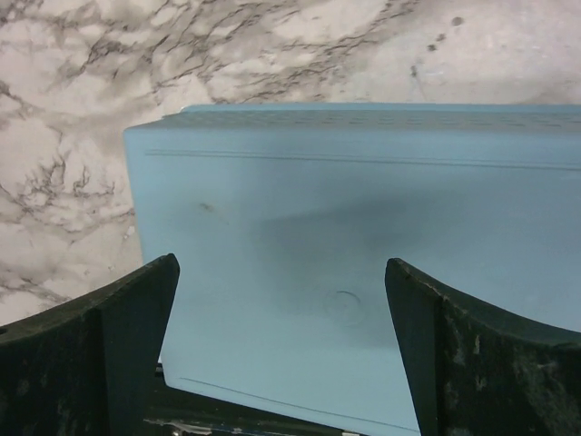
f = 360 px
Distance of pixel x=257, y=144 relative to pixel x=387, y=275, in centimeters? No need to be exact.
about 9 cm
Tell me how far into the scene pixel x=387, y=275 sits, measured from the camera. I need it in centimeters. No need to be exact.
about 15 cm
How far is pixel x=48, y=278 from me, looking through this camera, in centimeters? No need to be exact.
about 39 cm
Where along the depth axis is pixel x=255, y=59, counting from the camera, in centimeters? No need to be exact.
about 25 cm
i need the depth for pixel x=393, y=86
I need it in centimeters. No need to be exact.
about 23 cm
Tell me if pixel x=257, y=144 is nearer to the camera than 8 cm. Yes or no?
no
